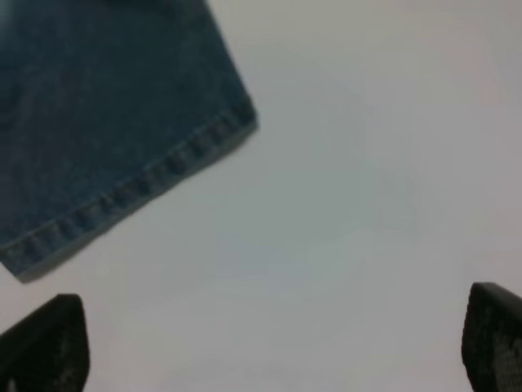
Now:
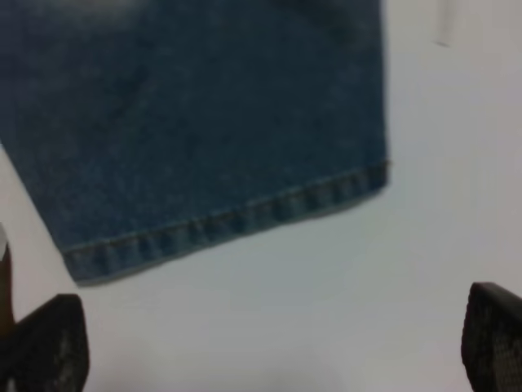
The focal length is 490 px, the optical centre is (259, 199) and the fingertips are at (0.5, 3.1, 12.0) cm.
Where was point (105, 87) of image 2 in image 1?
out of view
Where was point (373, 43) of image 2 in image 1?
[199, 12]
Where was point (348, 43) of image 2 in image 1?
[179, 17]
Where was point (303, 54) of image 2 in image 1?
[145, 36]
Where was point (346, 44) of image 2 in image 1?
[178, 19]
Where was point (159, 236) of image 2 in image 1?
[75, 216]
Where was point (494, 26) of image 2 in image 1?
out of view
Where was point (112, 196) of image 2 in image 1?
[26, 193]
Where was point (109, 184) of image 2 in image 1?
[21, 183]
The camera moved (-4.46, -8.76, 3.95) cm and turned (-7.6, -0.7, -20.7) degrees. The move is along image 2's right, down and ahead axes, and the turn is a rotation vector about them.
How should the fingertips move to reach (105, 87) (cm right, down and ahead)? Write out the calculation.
Same point in image 1: out of view, so can't triangulate
Depth by eye ≈ 24.1 cm
Right of the camera = (x − centre x) × depth ÷ focal length = (105 − 259) × 24.1 ÷ 490 = -7.6 cm
Down from the camera = (y − centre y) × depth ÷ focal length = (87 − 199) × 24.1 ÷ 490 = -5.5 cm
Offset = (right, down, depth) − fingertips = (-7.6, -5.5, 24.1) − (0.5, 3.1, 12.0) = (-8.1, -8.6, 12.1) cm
Between the fingers? no
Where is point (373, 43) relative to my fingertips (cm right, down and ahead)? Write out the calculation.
Same point in image 1: (199, 12)
Lens distortion: small
Corrected for the turn = (199, 12) rotated by (7.6, 0.7, 20.7) degrees = (288, -74)
Shift in y = -74 − 43 = -117 px
Pixels from centre = -74 − 199 = -273 px
Depth = (focal length × move down − pixels from centre × move ahead) ÷ shift = (490 × (-8.76) − (-273) × 3.95) ÷ (-117) = (-4292.4 − (-1078.35)) ÷ (-117) = -3214.05 ÷ (-117) = 27.5 cm
Right of the camera = (x − centre x) × depth ÷ focal length = (373 − 259) × 27.5 ÷ 490 = 6.4 cm
Down from the camera = (y − centre y) × depth ÷ focal length = (43 − 199) × 27.5 ÷ 490 = -8.8 cm
Offset = (right, down, depth) − fingertips = (6.4, -8.8, 27.5) − (0.5, 3.1, 12.0) = (5.9, -11.9, 15.5) cm
Between the fingers? no
